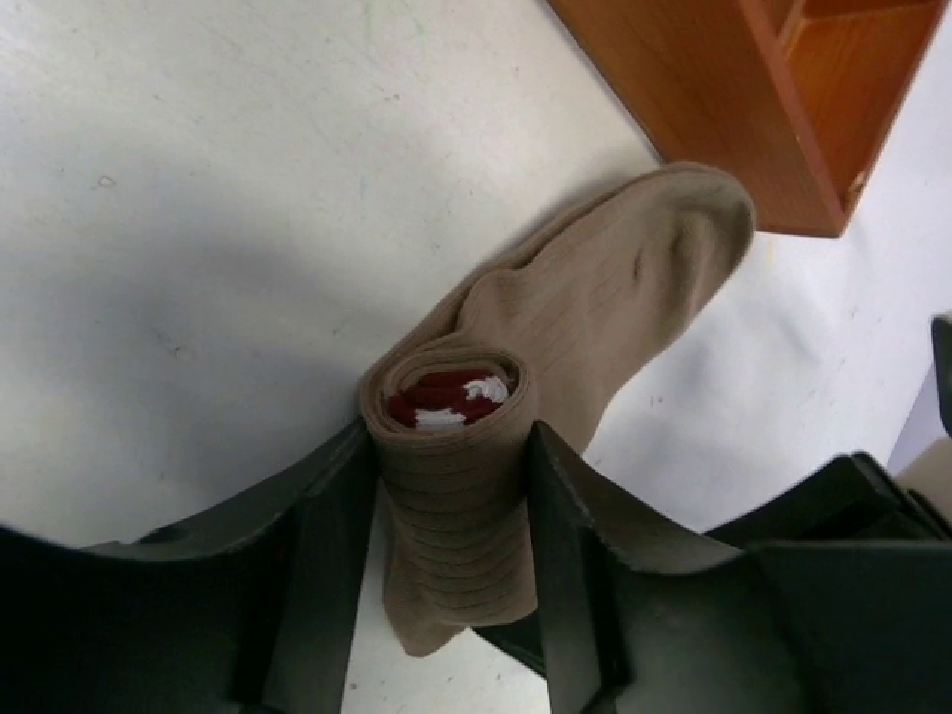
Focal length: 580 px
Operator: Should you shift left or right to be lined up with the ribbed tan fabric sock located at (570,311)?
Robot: right
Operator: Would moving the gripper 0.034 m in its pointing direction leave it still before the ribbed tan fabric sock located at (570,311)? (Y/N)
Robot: Y
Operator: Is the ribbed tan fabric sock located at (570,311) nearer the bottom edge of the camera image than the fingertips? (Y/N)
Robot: N
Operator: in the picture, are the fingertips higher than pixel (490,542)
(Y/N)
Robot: Y
